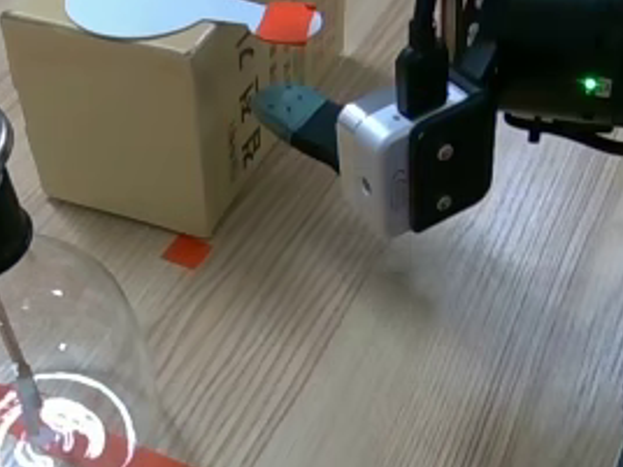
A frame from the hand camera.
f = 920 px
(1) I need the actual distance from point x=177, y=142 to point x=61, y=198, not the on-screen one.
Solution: The distance is about 0.092 m.
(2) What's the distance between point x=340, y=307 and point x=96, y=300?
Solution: Close to 0.135 m.
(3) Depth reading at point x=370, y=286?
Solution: It's 0.417 m away.
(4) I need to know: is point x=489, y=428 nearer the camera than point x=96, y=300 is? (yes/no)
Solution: no
